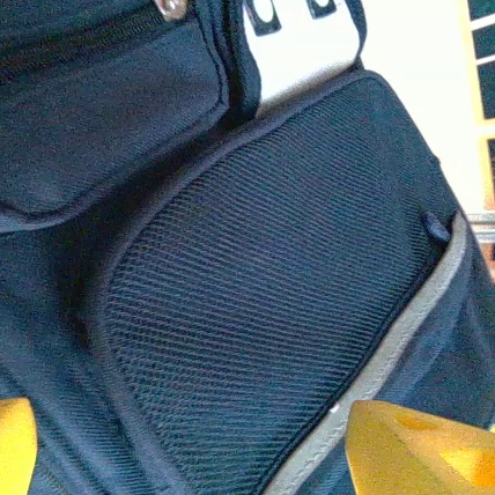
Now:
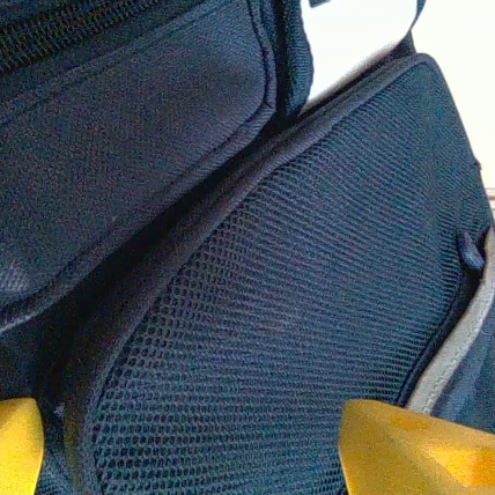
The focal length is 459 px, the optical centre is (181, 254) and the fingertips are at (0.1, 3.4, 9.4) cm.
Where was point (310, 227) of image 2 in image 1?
[276, 191]
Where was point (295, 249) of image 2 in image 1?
[263, 206]
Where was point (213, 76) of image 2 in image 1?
[178, 81]
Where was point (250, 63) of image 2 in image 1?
[206, 73]
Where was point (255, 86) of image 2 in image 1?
[211, 89]
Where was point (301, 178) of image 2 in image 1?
[263, 155]
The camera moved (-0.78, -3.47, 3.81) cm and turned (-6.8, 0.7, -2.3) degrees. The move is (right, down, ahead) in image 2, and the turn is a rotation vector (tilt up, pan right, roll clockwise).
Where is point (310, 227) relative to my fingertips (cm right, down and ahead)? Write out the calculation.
In image 1: (276, 191)
Lens distortion: small
Corrected for the turn = (276, 191) rotated by (6.8, -0.7, 2.3) degrees = (276, 138)
Shift in y = 138 - 227 = -89 px
Pixels from centre = 138 - 254 = -116 px
Depth = (focal length * move down - pixels from centre * move ahead) / shift = (459 * (-3.47) - (-116) * 3.81) / (-89) = (-1592.73 - (-441.96)) / (-89) = -1150.77 / (-89) = 12.9 cm
Right of the camera = (x - centre x) * depth / focal length = (310 - 181) * 12.9 / 459 = 3.6 cm
Down from the camera = (y - centre y) * depth / focal length = (227 - 254) * 12.9 / 459 = -0.8 cm
From the fingertips = (right, down, depth) - fingertips = (3.6, -0.8, 12.9) - (0.1, 3.4, 9.4) = (3.5, -4.2, 3.5) cm
Would closing now pinch that exact spot? no
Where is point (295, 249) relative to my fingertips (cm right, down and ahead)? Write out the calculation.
In image 1: (263, 206)
Lens distortion: small
Corrected for the turn = (263, 206) rotated by (6.8, -0.7, 2.3) degrees = (262, 153)
Shift in y = 153 - 249 = -96 px
Pixels from centre = 153 - 254 = -101 px
Depth = (focal length * move down - pixels from centre * move ahead) / shift = (459 * (-3.47) - (-101) * 3.81) / (-96) = (-1592.73 - (-384.81)) / (-96) = -1207.92 / (-96) = 12.6 cm
Right of the camera = (x - centre x) * depth / focal length = (295 - 181) * 12.6 / 459 = 3.1 cm
Down from the camera = (y - centre y) * depth / focal length = (249 - 254) * 12.6 / 459 = -0.1 cm
From the fingertips = (right, down, depth) - fingertips = (3.1, -0.1, 12.6) - (0.1, 3.4, 9.4) = (3.0, -3.5, 3.2) cm
Would closing now pinch that exact spot? no
